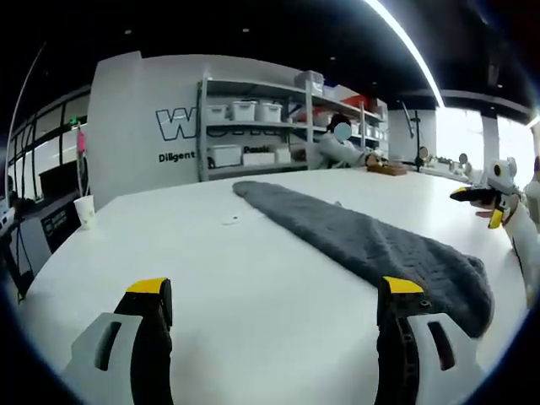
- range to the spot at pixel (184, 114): 2.07 meters
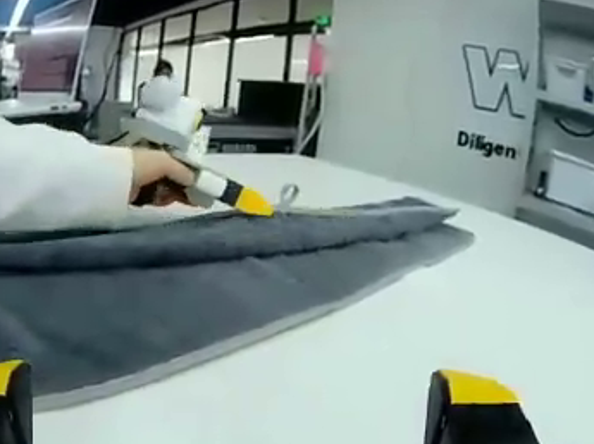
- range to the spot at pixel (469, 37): 2.19 meters
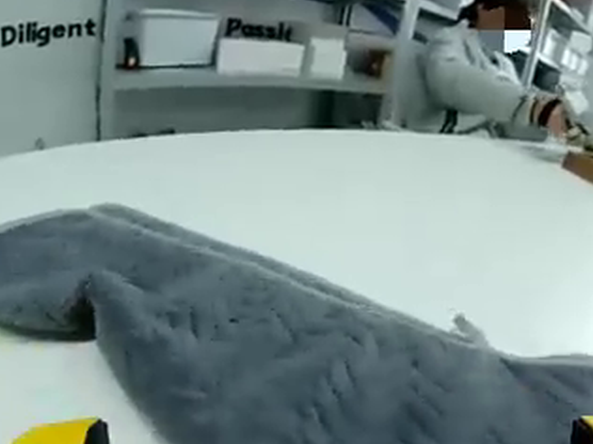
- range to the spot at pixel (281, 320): 0.25 meters
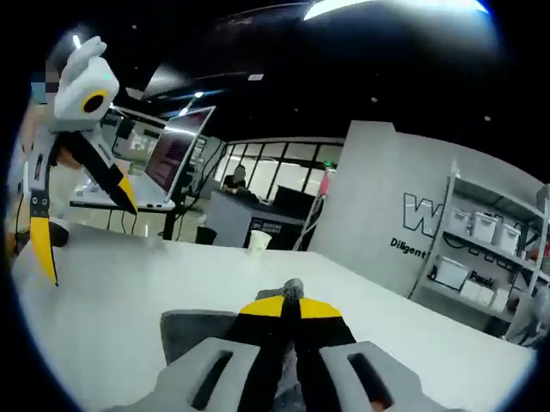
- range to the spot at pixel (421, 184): 1.92 meters
